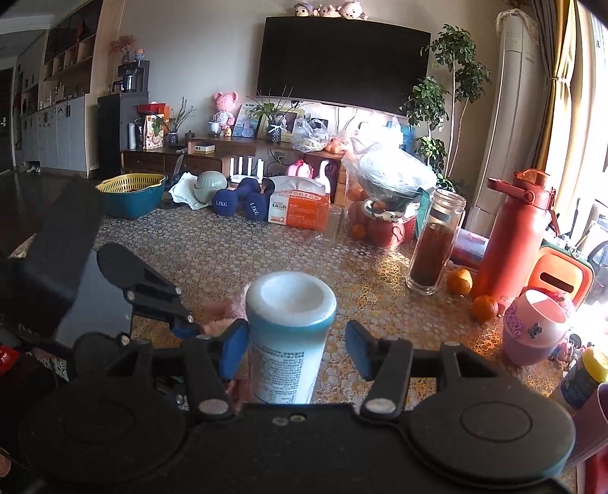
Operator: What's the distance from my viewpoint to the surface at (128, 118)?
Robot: 209.1 cm
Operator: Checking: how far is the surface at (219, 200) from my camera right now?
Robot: 63.1 cm
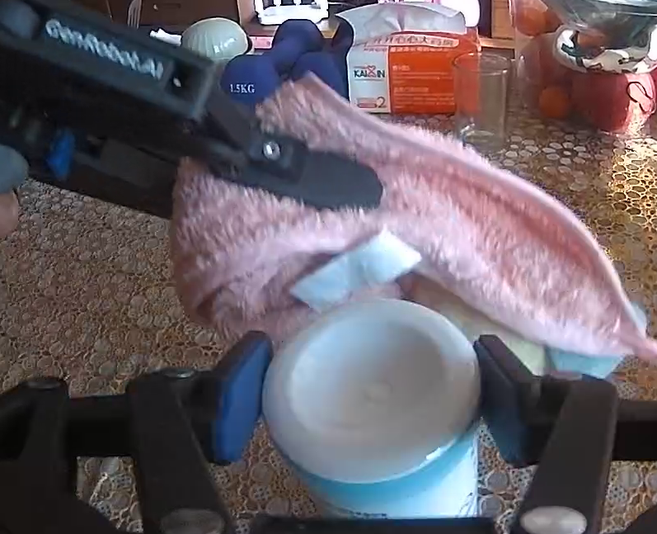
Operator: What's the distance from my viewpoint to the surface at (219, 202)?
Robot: 18.8 cm
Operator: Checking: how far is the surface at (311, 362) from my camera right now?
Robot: 12.4 cm
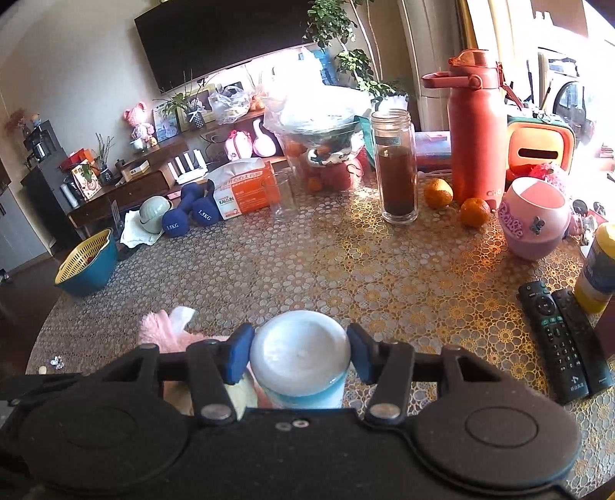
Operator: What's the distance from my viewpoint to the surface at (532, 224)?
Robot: 25.7 cm
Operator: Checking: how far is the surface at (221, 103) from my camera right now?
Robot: 145.3 cm
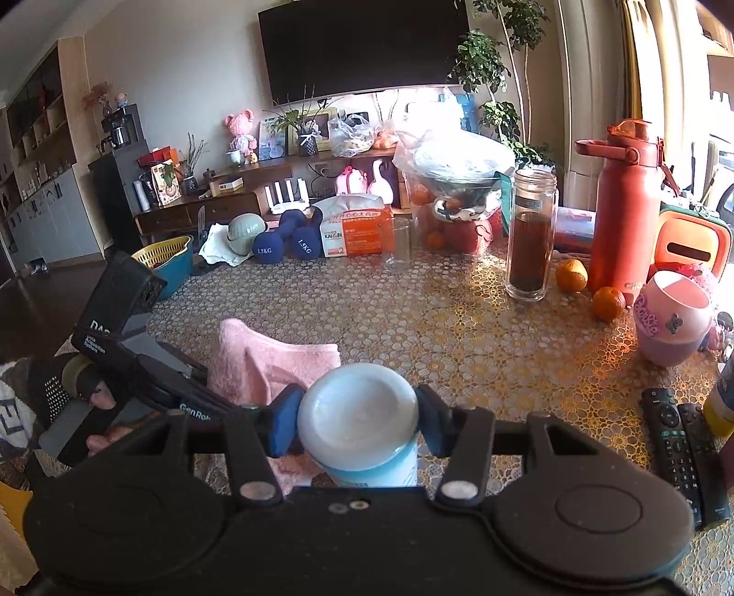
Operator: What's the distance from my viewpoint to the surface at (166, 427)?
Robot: 7.7 cm
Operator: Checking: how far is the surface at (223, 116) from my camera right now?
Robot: 192.6 cm
